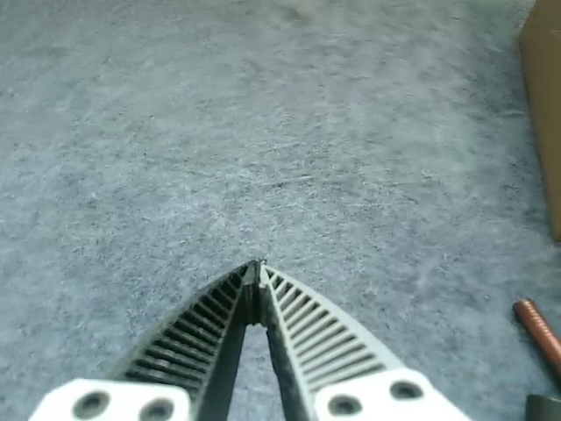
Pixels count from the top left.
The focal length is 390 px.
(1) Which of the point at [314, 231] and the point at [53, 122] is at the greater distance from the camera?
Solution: It would be the point at [53, 122].
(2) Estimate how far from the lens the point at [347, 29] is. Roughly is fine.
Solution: Its depth is about 28 cm.
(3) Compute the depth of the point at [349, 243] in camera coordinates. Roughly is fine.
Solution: Depth: 20 cm.
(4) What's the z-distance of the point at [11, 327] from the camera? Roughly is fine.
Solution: Roughly 21 cm.
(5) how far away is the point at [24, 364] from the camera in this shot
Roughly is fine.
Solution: About 20 cm from the camera.
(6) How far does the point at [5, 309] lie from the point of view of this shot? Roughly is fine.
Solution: 21 cm, roughly.
